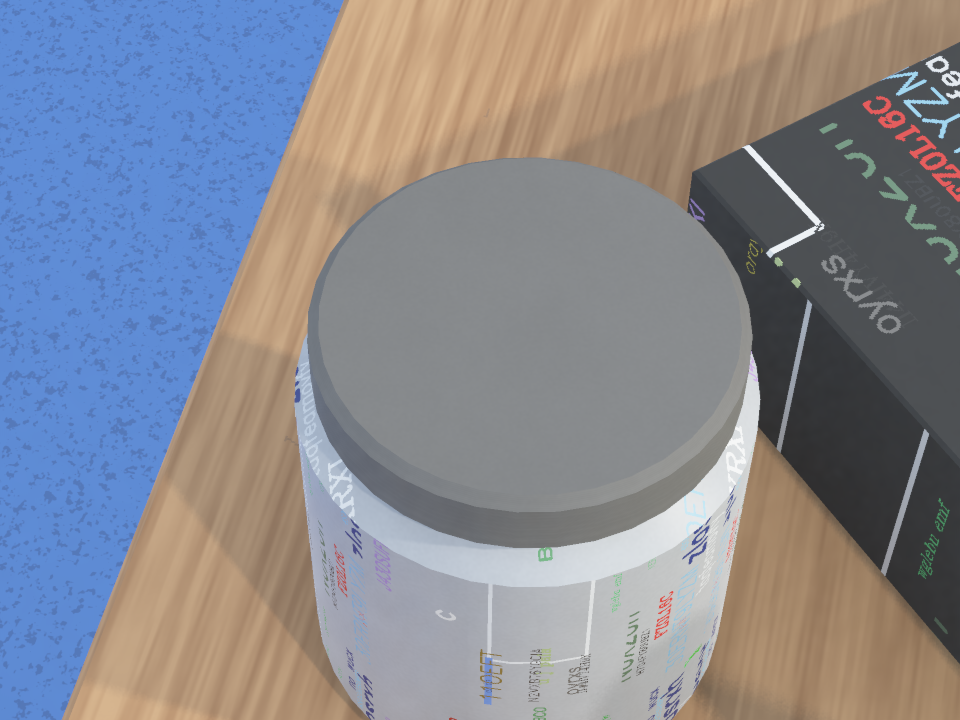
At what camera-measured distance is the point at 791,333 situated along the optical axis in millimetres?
437

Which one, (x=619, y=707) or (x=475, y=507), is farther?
(x=619, y=707)

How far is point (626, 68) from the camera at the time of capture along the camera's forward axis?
53.5 cm

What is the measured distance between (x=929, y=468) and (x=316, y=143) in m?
0.181

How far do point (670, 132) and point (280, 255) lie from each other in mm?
101

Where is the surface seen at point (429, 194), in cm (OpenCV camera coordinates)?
(-0.9, -2.9, 38.0)

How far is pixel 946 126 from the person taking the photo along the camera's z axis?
1.478 feet

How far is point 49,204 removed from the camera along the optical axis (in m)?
1.547

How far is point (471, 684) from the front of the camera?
38.6cm

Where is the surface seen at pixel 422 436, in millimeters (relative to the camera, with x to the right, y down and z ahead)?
(-9, 12, 349)

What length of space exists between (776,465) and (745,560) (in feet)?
0.083

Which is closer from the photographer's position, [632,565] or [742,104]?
[632,565]

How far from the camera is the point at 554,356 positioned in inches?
14.13

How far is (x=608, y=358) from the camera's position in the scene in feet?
1.177

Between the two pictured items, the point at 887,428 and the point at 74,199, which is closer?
the point at 887,428

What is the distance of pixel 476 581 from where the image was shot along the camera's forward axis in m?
0.356

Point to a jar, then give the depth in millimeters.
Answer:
(524, 446), 348 millimeters
